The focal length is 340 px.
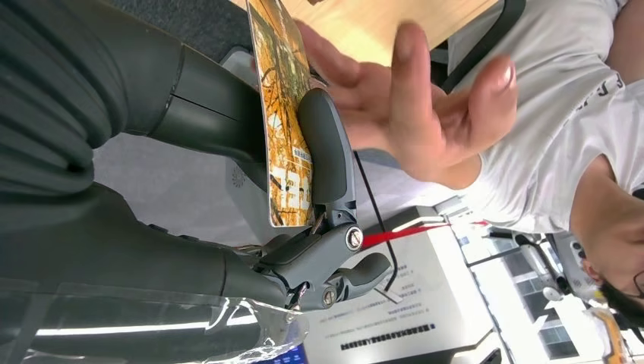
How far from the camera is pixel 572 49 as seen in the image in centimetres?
72.8

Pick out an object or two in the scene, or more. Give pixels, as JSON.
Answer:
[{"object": "card", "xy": [284, 114]}]

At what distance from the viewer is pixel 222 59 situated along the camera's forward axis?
1643 millimetres

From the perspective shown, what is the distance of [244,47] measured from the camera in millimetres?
1629

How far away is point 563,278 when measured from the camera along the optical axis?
1.948 meters

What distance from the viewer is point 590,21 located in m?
0.722

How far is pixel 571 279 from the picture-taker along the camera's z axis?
6.216 ft
